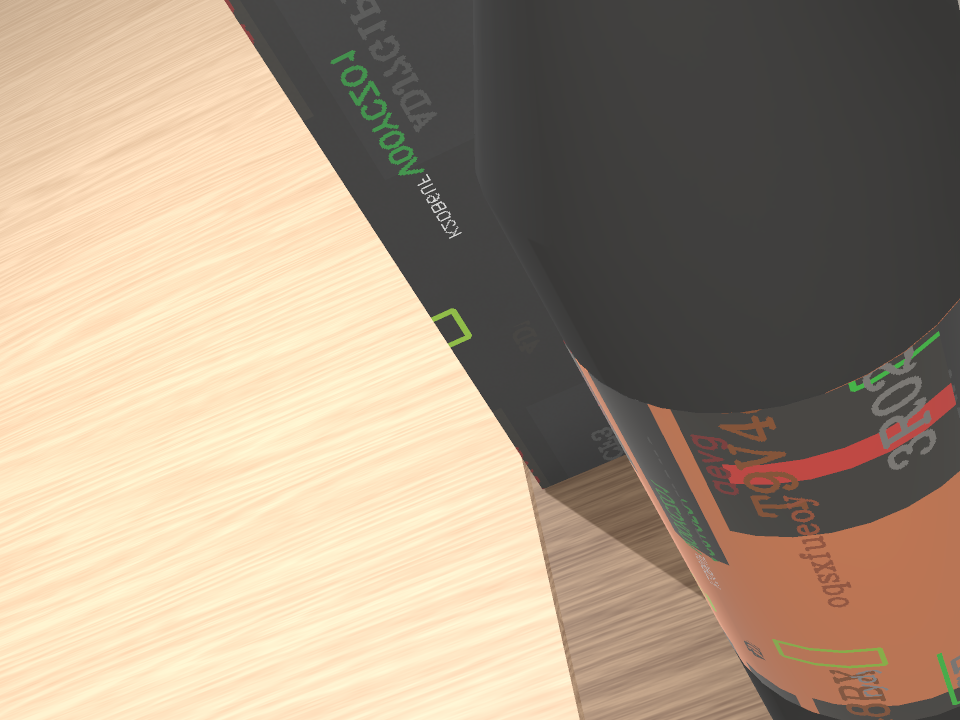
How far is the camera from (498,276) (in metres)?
0.334

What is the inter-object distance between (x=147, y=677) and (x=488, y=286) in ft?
3.833

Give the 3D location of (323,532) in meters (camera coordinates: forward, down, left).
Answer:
(1.410, 0.198, 0.180)

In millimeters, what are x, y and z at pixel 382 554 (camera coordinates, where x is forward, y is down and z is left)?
(1351, 214, 107)

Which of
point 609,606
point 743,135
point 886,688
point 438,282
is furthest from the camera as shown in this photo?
point 609,606

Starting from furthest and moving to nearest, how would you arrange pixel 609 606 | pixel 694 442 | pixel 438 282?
pixel 609 606 → pixel 438 282 → pixel 694 442

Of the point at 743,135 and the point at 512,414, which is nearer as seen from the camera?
the point at 743,135

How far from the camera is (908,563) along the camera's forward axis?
0.219m

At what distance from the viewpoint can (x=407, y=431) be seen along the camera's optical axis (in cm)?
146.2

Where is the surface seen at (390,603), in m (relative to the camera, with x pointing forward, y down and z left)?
(1.301, 0.258, 0.095)

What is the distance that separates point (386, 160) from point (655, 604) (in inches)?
5.83

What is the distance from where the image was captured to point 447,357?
4.982 ft

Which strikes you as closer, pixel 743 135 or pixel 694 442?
pixel 743 135

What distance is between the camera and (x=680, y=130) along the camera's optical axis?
0.158 meters

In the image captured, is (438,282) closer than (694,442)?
No

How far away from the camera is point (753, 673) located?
0.922ft

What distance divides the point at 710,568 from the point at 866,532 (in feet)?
0.124

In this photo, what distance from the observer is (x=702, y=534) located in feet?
0.748

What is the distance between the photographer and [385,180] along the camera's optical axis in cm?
30.7

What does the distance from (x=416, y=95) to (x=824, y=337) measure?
145mm

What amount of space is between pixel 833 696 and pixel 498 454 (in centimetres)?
112.1

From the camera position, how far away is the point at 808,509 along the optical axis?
20.7cm
